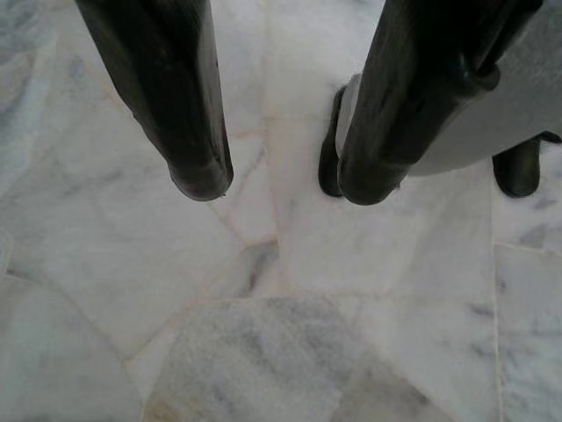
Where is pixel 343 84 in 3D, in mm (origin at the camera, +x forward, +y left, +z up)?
(638, -111, 218)

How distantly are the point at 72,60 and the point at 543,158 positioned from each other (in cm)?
85.1

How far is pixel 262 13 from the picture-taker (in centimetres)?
63.8

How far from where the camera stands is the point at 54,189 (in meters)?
0.628

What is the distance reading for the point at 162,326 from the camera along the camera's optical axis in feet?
2.075

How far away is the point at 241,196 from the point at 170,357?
0.315 meters

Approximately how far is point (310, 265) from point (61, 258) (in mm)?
442

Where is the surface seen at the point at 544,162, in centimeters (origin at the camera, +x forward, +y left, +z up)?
(61.7, -45.8, 7.7)

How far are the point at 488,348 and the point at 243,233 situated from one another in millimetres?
483

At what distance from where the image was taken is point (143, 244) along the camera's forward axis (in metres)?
0.633

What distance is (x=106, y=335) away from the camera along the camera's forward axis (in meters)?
0.629

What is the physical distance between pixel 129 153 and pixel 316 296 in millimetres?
419

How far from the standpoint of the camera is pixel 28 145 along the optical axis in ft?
2.050

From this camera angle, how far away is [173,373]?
2.072 feet

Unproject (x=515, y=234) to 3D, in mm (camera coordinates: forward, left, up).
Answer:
(619, -409, -48)

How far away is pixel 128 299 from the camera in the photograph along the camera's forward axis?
2.064 ft

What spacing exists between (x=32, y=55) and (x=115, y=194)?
0.288 metres

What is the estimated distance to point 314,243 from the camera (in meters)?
0.626
